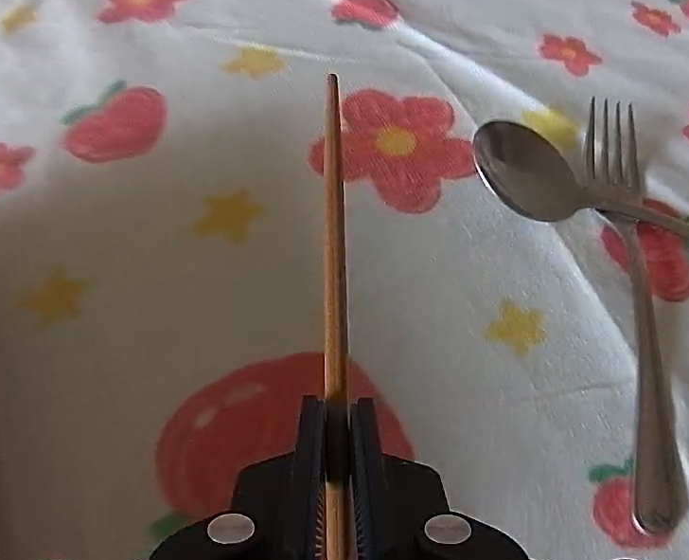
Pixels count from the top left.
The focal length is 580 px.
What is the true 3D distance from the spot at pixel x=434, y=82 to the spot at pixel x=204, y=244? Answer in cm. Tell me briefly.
~13.3 centimetres
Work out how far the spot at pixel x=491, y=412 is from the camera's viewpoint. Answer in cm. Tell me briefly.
Approximately 18.1 centimetres.
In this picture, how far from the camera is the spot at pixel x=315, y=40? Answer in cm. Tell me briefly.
27.5 centimetres or so.
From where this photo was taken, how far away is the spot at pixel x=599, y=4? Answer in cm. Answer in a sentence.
It's 31.1 centimetres away.
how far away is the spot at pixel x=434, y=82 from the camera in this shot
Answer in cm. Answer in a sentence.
I'd say 26.1 centimetres.
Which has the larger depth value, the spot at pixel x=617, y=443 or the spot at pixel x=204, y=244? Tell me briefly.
Looks like the spot at pixel x=204, y=244.
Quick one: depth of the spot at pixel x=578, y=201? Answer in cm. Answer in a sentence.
I'd estimate 22.3 centimetres.
